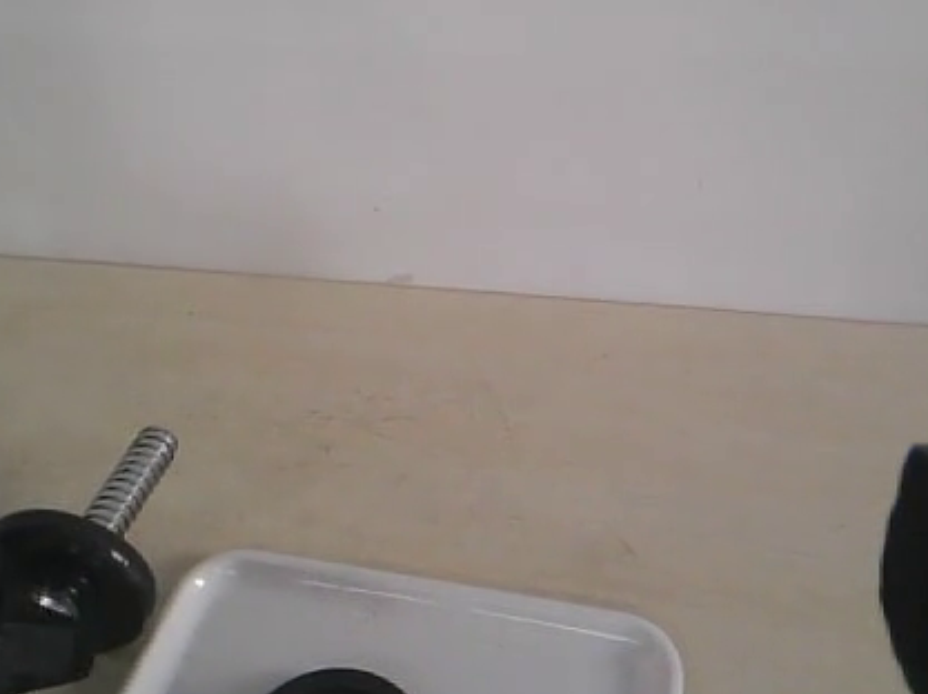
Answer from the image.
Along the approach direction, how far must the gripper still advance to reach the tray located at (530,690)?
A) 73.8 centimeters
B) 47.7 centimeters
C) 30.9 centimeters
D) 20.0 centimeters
C)
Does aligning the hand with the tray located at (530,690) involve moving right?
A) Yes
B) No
A)
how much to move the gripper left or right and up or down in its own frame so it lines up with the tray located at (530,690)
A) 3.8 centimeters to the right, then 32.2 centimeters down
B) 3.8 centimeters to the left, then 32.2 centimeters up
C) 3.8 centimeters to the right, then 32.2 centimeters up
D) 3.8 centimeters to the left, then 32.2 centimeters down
A)
